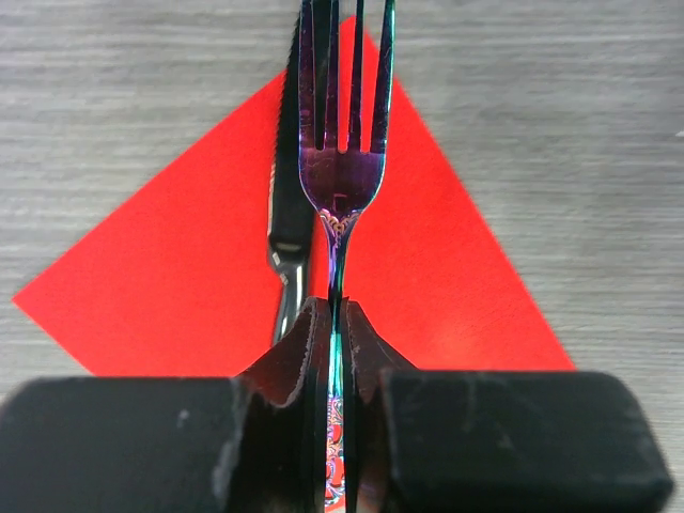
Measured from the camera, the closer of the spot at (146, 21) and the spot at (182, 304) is the spot at (146, 21).
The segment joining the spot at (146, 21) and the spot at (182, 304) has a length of 12 centimetres.
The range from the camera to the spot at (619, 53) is 15 centimetres.
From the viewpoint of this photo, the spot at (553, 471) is 3 centimetres away.
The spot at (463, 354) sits 20 centimetres from the camera.
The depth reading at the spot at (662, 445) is 22 centimetres.
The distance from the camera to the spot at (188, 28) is 15 centimetres.
